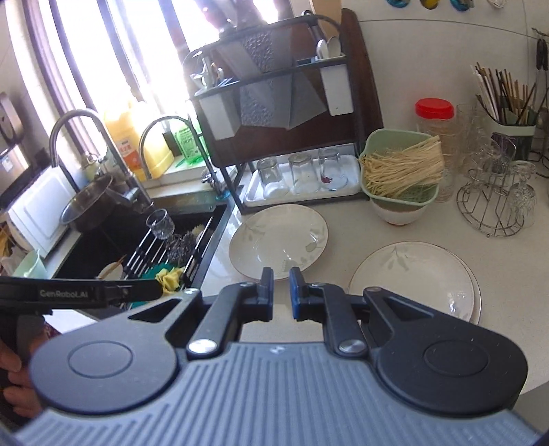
(1) Say the depth of the surface at (136, 140). Answer in inches. Just the number.
Solution: 27.5
(2) Of the surface at (149, 175) and the surface at (433, 110), which sits deeper in the scene?
Solution: surface at (149, 175)
(3) checking depth order, the surface at (93, 100) or the surface at (331, 75) nearer the camera?
Solution: surface at (331, 75)
(4) I want to know how far the surface at (189, 75) is from the camera. Answer in inches. Just the number.
Solution: 16.0
